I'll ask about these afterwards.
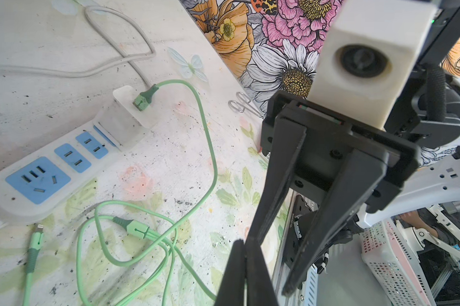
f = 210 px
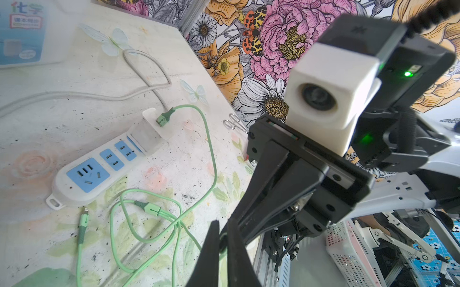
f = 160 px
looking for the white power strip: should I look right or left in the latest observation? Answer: left
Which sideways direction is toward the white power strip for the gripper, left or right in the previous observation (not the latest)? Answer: left
